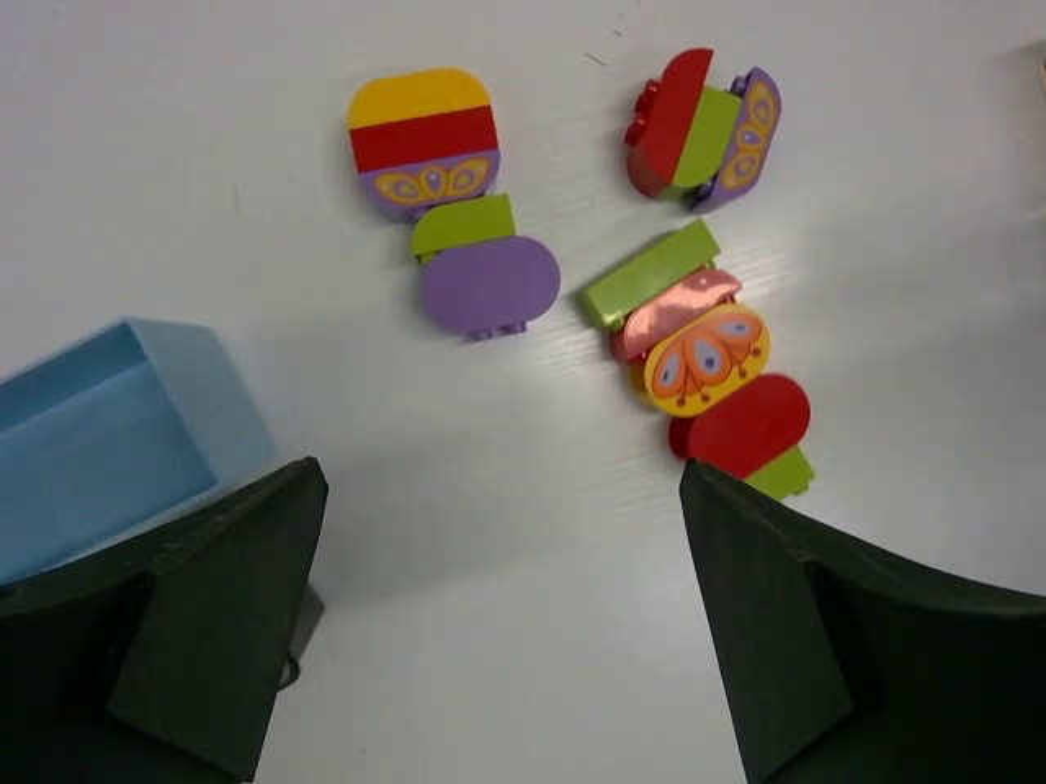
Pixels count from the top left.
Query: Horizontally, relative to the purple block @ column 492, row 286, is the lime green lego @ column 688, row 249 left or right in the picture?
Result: right
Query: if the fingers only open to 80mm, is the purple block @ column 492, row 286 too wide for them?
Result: no
